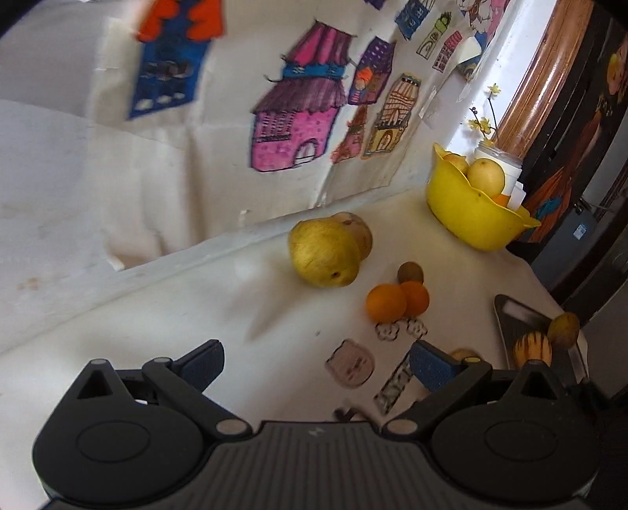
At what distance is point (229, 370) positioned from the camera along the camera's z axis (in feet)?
0.541

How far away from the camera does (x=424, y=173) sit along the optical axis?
0.487 m

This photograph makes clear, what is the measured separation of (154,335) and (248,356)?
6.2 cm

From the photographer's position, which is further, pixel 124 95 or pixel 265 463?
pixel 124 95

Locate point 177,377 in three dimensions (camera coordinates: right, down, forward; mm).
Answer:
(-45, 34, 81)

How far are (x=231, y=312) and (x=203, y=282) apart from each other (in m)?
0.032

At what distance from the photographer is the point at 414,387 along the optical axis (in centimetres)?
20.6

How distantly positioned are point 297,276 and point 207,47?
0.606ft

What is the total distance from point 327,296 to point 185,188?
142 mm

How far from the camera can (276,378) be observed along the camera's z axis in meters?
0.174

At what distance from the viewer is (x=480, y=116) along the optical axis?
40.0 cm

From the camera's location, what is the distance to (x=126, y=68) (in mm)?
82

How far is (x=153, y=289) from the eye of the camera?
180 mm

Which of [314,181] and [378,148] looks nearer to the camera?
[314,181]

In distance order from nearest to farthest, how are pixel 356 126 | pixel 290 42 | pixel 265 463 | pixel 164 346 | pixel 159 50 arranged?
1. pixel 265 463
2. pixel 159 50
3. pixel 290 42
4. pixel 164 346
5. pixel 356 126

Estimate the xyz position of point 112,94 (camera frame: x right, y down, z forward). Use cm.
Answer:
(-9.0, -7.8, 8.5)

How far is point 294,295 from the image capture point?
228mm

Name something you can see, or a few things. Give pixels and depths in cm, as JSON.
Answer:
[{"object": "yellow bowl", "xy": [471, 220], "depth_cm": 37.8}, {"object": "yellow pear", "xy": [323, 252], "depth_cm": 21.2}, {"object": "kiwi", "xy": [409, 272], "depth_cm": 27.9}]
